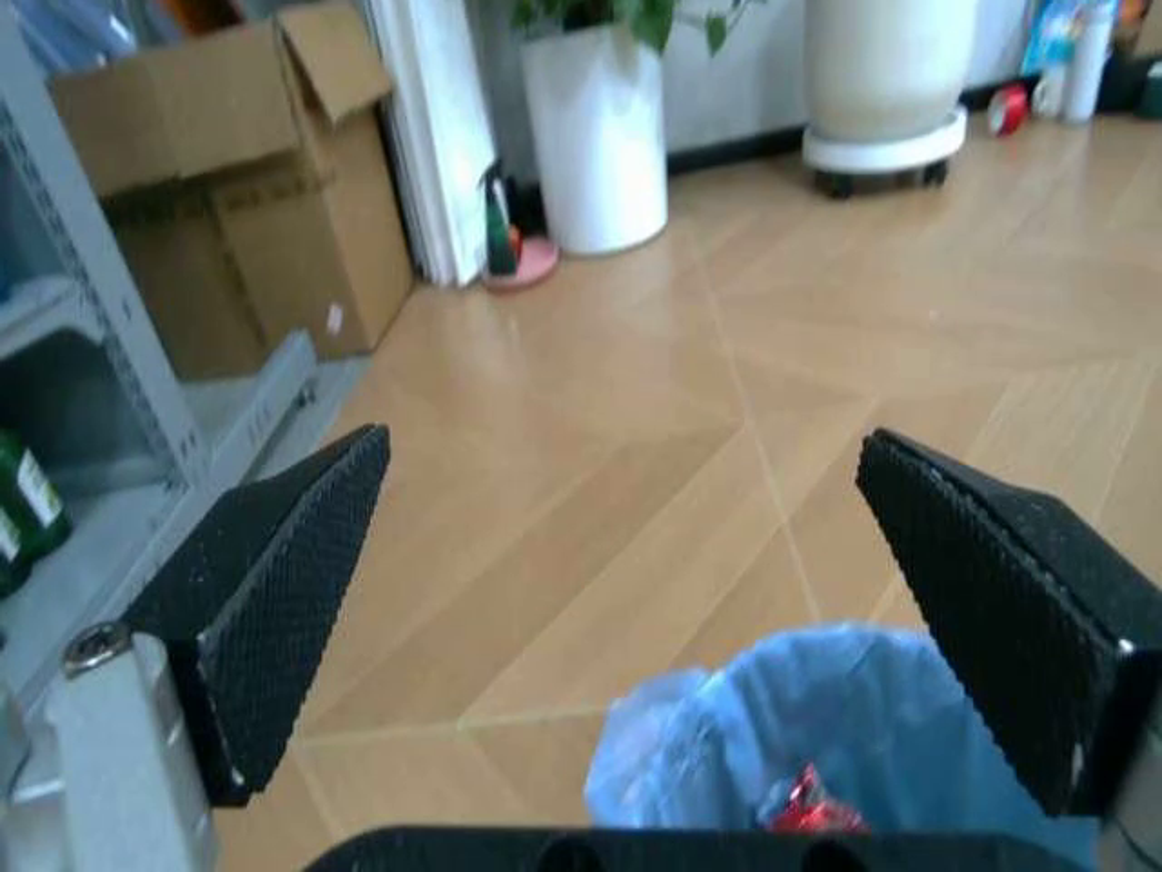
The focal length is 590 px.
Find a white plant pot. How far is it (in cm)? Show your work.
Position in the image: (590, 80)
Opposite edges: (537, 150), (664, 130)
Apparent size = sqrt((664 - 537)^2 + (150 - 130)^2) = 129 px
Real size: about 34.3 cm
Depth = focal length * real size / apparent size = 590 * 34.3 / 129 = 156.9 cm
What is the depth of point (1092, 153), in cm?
149.8
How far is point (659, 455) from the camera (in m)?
0.948
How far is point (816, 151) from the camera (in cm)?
159.2
